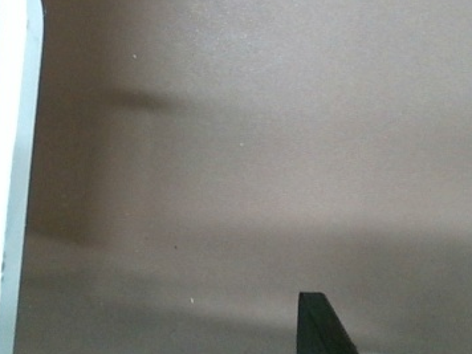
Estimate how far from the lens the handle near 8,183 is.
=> 12.0 centimetres
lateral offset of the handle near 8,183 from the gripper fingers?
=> Left by 3.0 centimetres
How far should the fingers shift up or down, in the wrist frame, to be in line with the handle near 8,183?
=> Up by 4.9 centimetres
